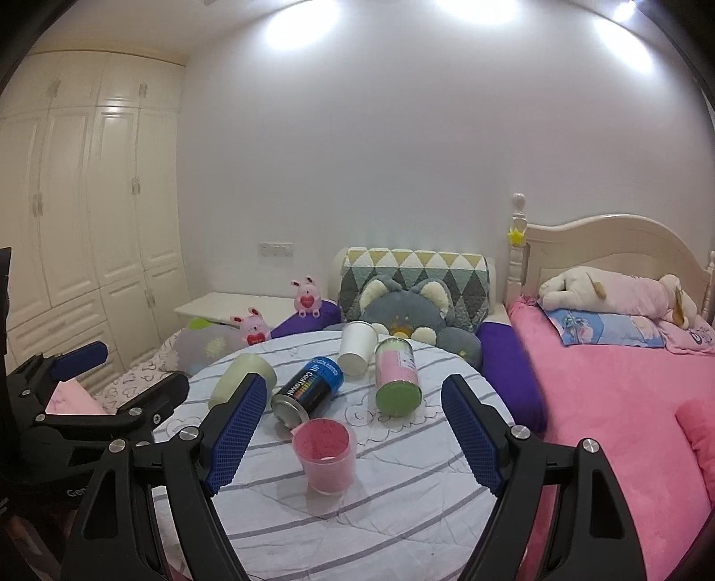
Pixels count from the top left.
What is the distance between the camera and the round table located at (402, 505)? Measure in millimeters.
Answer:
about 228 mm
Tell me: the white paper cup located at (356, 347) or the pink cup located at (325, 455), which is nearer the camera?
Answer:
the pink cup
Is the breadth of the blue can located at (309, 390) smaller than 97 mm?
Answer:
yes
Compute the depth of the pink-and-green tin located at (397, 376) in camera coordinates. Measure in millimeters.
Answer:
about 360 mm
